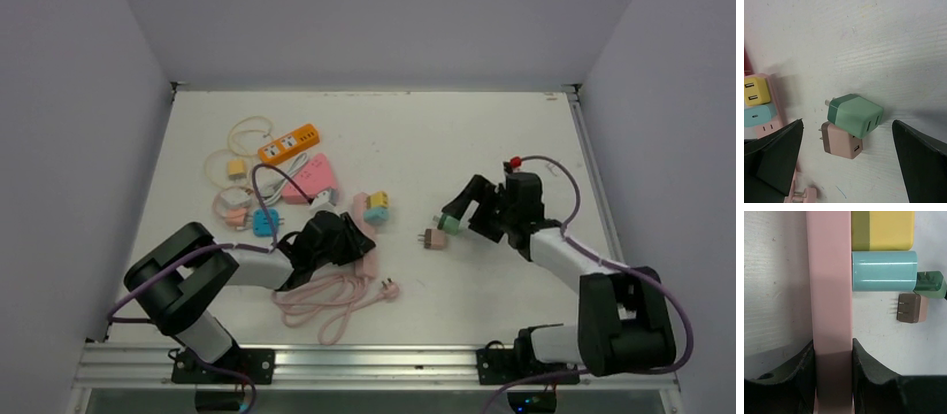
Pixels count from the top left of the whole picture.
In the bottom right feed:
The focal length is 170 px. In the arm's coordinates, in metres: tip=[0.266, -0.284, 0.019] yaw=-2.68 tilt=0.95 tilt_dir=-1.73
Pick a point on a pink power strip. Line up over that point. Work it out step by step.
Pink power strip: pixel (831, 274)
Where the gripper would land: (826, 337)
Gap right in the picture ≈ -0.026 m (measured parallel to the ground, though from here the point appears right of the landing spot)
Gap up in the picture ≈ 0.054 m
Picture right, in the arm's axes = (cos(yaw), sin(yaw)) = (cos(-2.68), sin(-2.68)) = (-0.895, -0.445)
Picture up, in the arm's axes = (-sin(yaw), cos(yaw)) = (0.445, -0.895)
Move = gap right × picture right + gap up × picture up = -0.026 × (-0.895, -0.445) + 0.054 × (0.445, -0.895) = (0.047, -0.037) m
Target = tip + move = (0.266, -0.284) + (0.047, -0.037) = (0.313, -0.321) m
Distance to move = √(0.047² + (-0.037)²) = 0.060 m
Lined up before the move (within 0.02 m)? 0.060 ≥ 0.02, so no
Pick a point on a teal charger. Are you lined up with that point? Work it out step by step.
Teal charger: pixel (884, 270)
Where the gripper would land: (826, 337)
Gap right in the picture ≈ 0.007 m
Gap up in the picture ≈ 0.058 m
Picture right, in the arm's axes = (cos(yaw), sin(yaw)) = (cos(-2.68), sin(-2.68)) = (-0.895, -0.445)
Picture up, in the arm's axes = (-sin(yaw), cos(yaw)) = (0.445, -0.895)
Move = gap right × picture right + gap up × picture up = 0.007 × (-0.895, -0.445) + 0.058 × (0.445, -0.895) = (0.020, -0.055) m
Target = tip + move = (0.266, -0.284) + (0.020, -0.055) = (0.286, -0.339) m
Distance to move = √(0.020² + (-0.055)²) = 0.059 m
Lined up (within 0.02 m)? 0.059 ≥ 0.02, so no
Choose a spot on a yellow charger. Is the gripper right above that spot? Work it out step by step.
Yellow charger: pixel (881, 230)
Where the gripper would land: (826, 337)
Gap right in the picture ≈ 0.008 m
Gap up in the picture ≈ 0.085 m
Picture right, in the arm's axes = (cos(yaw), sin(yaw)) = (cos(-2.68), sin(-2.68)) = (-0.895, -0.445)
Picture up, in the arm's axes = (-sin(yaw), cos(yaw)) = (0.445, -0.895)
Move = gap right × picture right + gap up × picture up = 0.008 × (-0.895, -0.445) + 0.085 × (0.445, -0.895) = (0.031, -0.080) m
Target = tip + move = (0.266, -0.284) + (0.031, -0.080) = (0.297, -0.364) m
Distance to move = √(0.031² + (-0.080)²) = 0.086 m
Lined up (within 0.02 m)? 0.086 ≥ 0.02, so no
